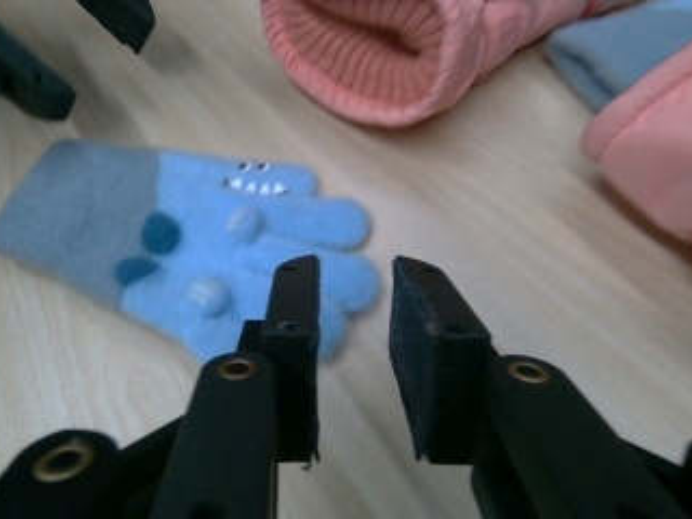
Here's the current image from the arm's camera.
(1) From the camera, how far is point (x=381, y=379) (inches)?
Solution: About 5.4 inches.
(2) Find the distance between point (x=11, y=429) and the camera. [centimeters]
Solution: It's roughly 13.4 centimeters from the lens.
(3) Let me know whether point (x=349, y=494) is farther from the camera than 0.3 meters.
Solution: No.
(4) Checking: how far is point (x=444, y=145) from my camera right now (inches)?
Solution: The camera is 7.1 inches from point (x=444, y=145).
